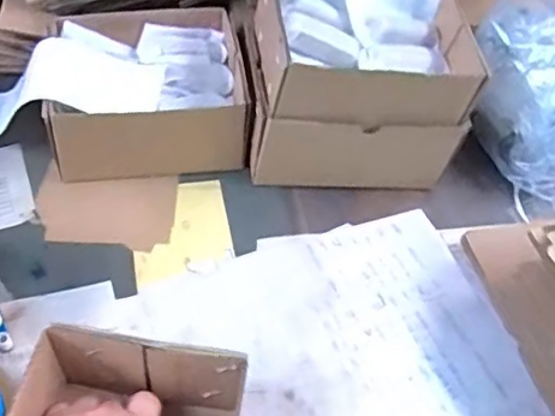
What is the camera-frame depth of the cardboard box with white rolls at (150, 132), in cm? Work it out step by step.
Edges: (44, 106), (249, 106)
Real size parallel to the image plane ≈ 21.0 cm
Size in pixels = 249 - 44 = 205 px
Focal length ≈ 690 px
Depth = focal length * real size / size in pixels = 690 * 21.0 / 205 = 70.7 cm
